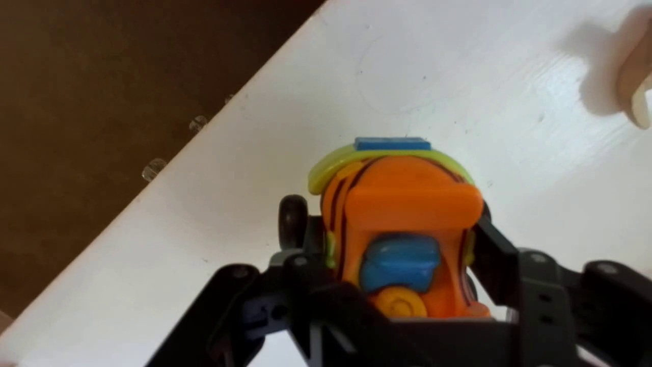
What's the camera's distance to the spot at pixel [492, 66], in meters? ~0.212 m
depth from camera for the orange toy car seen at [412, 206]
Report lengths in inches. ~5.0 in
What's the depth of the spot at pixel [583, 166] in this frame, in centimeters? ~24.0 cm
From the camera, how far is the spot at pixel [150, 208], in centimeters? ~23.7 cm
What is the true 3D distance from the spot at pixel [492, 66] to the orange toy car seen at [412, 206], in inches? ~5.1 in
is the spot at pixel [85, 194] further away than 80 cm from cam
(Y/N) Y
